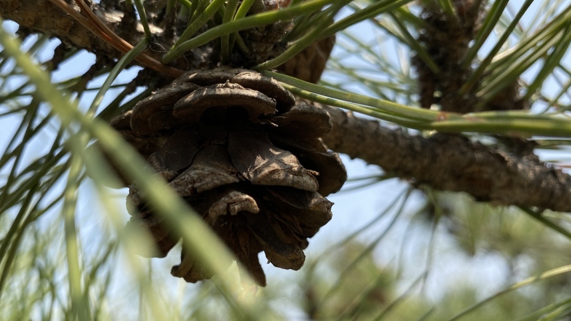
Operator: Estimate the distance from the camera to the small pine cone at (239, 165). No need to be exact.
Robot: 16 centimetres
Operator: camera to the spot at (233, 117) distance pls
No need to be exact.
Robot: 18 centimetres
Operator: distance camera the spot at (217, 174)
No need to be exact.
Robot: 16 centimetres
Operator: Between the spot at (283, 224) and the spot at (261, 160), how far is it? No need to be exact.
Robot: 2 centimetres
Operator: Can you tell how far the spot at (261, 160) is from the camera? No need to be exact.
Robot: 16 centimetres
Operator: The spot at (283, 224) is how far from the camera? No need to be exact.
Robot: 18 centimetres
